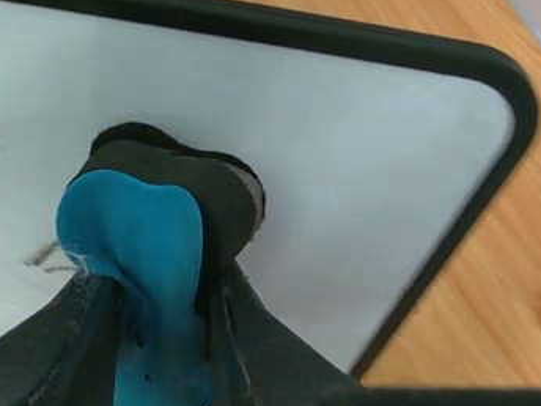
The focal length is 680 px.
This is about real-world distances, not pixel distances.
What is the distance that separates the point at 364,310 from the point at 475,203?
0.050m

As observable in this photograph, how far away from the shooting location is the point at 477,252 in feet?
1.152

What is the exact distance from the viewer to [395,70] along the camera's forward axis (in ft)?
0.449

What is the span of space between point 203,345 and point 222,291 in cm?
1.3

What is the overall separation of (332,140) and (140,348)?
0.201 feet

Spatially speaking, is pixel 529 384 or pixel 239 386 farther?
pixel 529 384

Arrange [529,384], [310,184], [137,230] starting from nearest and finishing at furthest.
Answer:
[137,230], [310,184], [529,384]

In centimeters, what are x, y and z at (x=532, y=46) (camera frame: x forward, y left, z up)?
(37.2, -13.7, 8.3)

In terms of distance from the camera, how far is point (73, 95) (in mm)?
137

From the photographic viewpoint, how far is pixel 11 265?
17.6cm

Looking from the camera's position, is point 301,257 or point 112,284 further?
point 301,257

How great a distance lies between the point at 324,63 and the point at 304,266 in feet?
0.219

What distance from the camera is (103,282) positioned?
12.3 cm

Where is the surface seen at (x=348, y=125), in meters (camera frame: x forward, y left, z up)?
(0.148, -0.016, 0.017)

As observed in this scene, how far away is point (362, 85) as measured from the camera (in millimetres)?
140

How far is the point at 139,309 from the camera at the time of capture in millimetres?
123

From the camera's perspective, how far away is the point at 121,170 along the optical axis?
0.119 meters

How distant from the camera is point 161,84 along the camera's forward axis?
13.7 cm

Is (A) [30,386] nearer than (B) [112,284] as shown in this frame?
Yes

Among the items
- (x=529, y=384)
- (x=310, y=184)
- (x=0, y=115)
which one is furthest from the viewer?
(x=529, y=384)

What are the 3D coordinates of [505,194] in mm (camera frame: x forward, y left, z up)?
(359, -118, 5)

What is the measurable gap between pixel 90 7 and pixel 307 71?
0.044 metres
